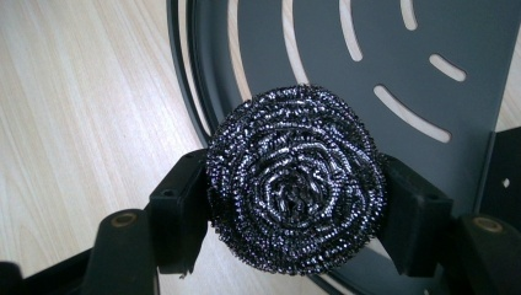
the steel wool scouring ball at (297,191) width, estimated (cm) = 4.3
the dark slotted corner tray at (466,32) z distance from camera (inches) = 6.8
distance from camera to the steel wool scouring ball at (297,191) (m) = 0.063
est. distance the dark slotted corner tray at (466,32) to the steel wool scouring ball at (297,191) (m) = 0.186
